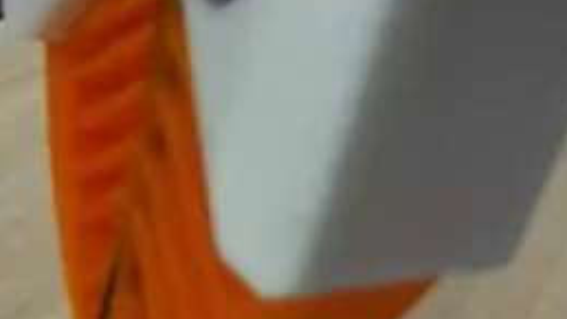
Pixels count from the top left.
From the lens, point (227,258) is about 9 cm away.
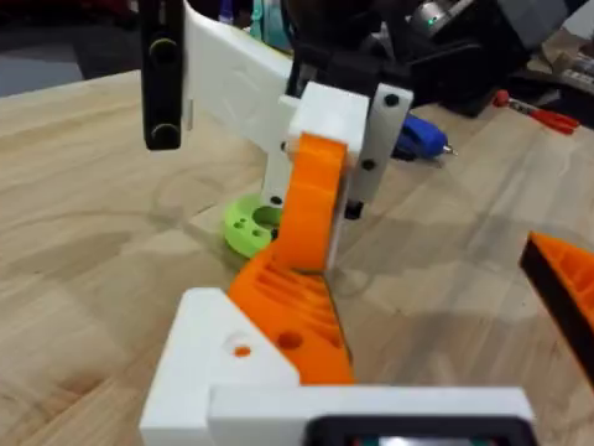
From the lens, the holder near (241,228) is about 41 cm away.
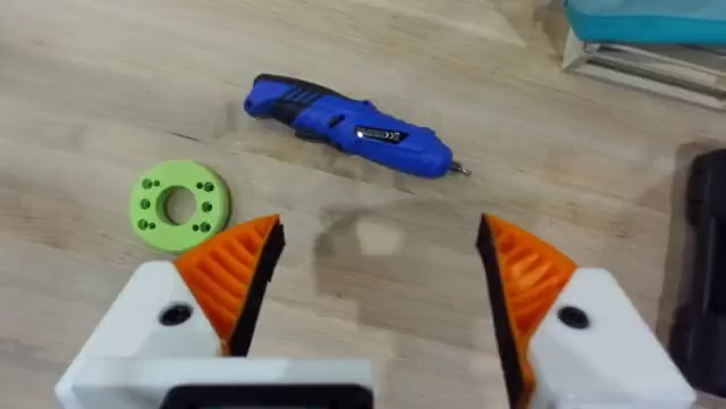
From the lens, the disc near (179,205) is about 41 cm away.
